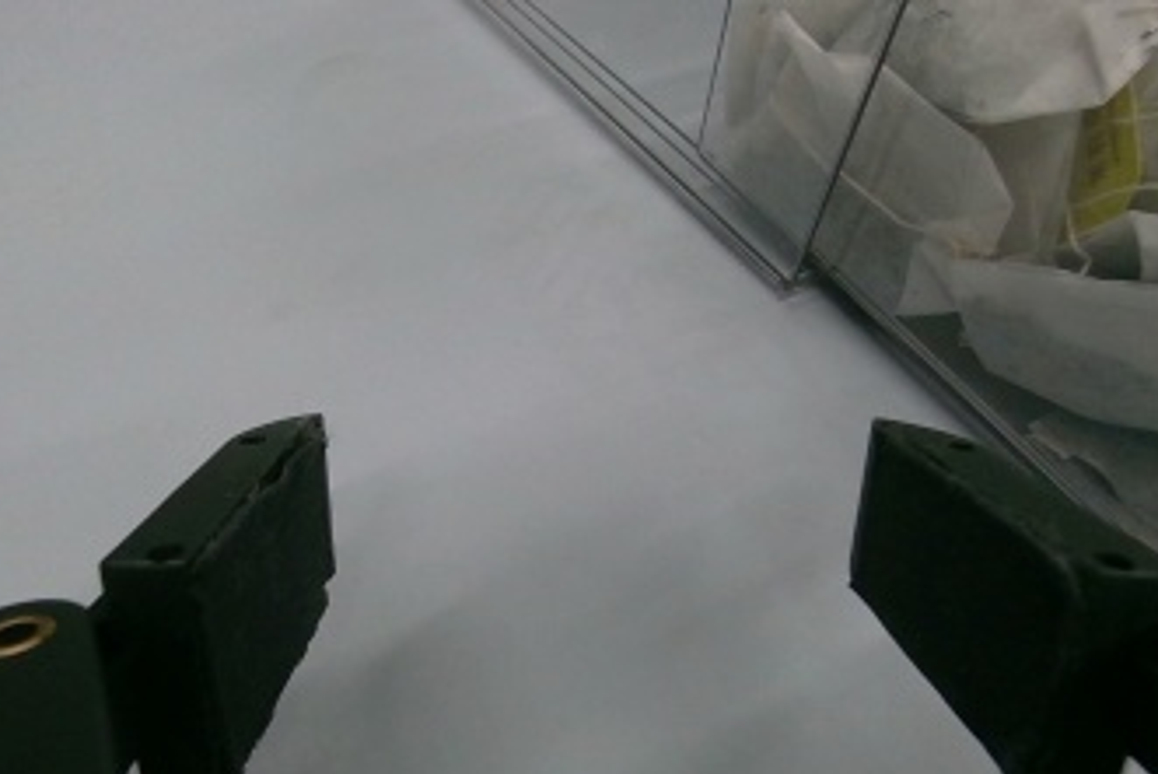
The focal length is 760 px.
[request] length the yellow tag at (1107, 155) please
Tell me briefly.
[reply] Measured along its longest side, the yellow tag at (1107, 155) is about 1.6 centimeters.
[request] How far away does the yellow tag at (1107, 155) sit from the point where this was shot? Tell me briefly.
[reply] From the viewpoint of this photo, the yellow tag at (1107, 155) is 10.8 centimeters away.
